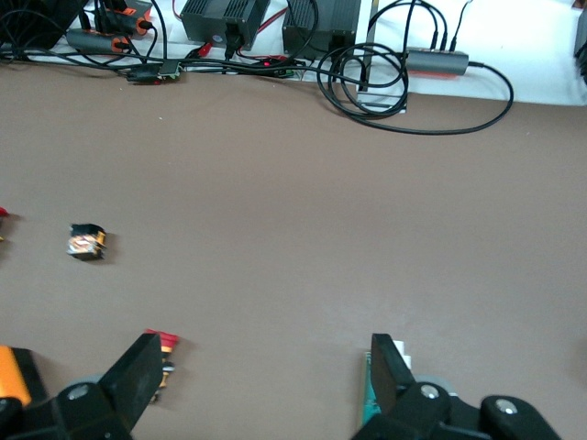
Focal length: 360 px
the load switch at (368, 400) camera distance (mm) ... 362
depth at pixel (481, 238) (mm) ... 458
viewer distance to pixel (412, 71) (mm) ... 582
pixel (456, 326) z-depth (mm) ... 416
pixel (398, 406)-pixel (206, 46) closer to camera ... pixel (398, 406)
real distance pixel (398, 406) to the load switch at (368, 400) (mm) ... 296
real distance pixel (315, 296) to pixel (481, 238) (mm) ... 228
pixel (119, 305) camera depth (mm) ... 449
